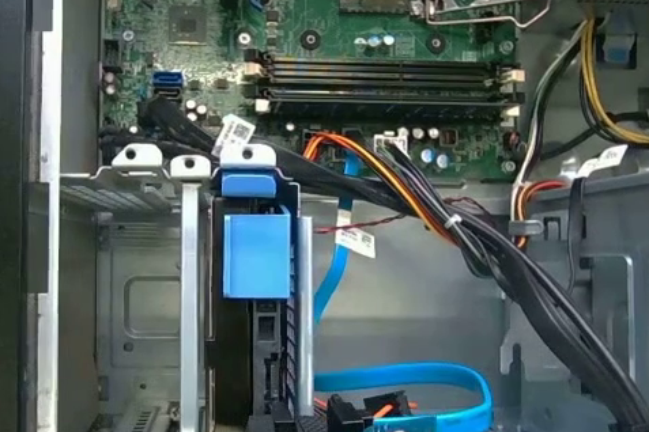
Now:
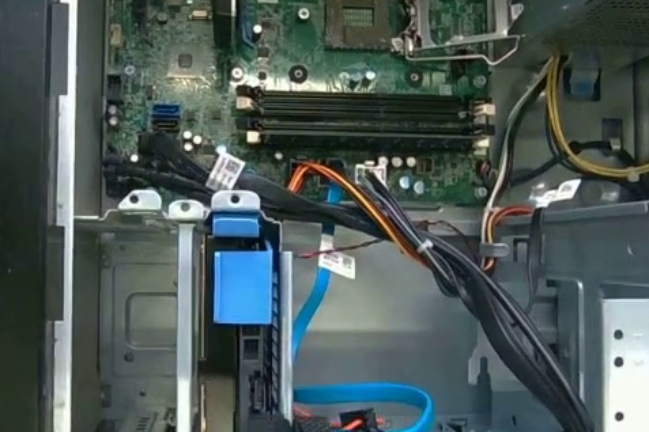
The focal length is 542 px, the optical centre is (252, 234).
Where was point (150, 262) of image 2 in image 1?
[151, 245]
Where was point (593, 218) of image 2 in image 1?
[646, 184]
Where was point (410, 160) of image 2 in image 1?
[432, 132]
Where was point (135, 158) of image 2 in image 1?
[134, 129]
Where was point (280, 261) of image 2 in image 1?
[299, 228]
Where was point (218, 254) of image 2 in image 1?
[228, 218]
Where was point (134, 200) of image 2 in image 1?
[130, 155]
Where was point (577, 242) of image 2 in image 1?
[625, 213]
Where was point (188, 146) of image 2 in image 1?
[191, 115]
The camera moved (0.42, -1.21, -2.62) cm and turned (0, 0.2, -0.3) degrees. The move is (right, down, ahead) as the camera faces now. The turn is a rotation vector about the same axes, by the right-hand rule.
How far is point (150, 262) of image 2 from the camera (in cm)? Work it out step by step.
Same point in image 1: (151, 245)
Lens distortion: small
With the camera's turn undone = (151, 245) rotated by (0, -0.2, 0.3) degrees = (149, 244)
Parallax in y = 244 − 262 = -18 px
Pixels from centre = 244 − 234 = 10 px
Depth = (focal length × move down − pixels from centre × move ahead) ÷ parallax = (542 × (-1.21) − 10 × (-2.62)) ÷ (-18) = (-655.82 − (-26.2)) ÷ (-18) = -629.62 ÷ (-18) = 35.0 cm
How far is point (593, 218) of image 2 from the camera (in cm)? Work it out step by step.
Same point in image 1: (646, 184)
Lens distortion: too large to triangulate
Depth ≈ 24.7 cm
